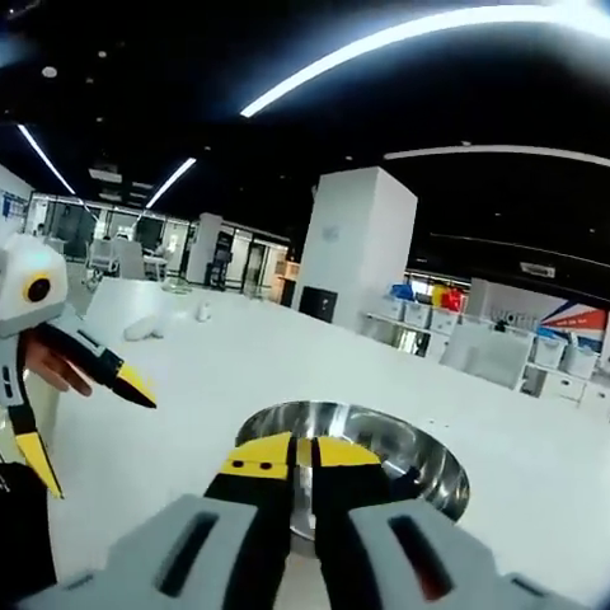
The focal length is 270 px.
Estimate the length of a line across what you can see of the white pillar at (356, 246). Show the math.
Physical span ≈ 137.5 cm
Opposite edges: (306, 235), (407, 258)
Apparent span = sqrt((407 - 306)^2 + (258 - 235)^2) = 104 px
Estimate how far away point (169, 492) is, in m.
0.191
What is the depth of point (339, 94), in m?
1.925
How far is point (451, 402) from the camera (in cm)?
58.8
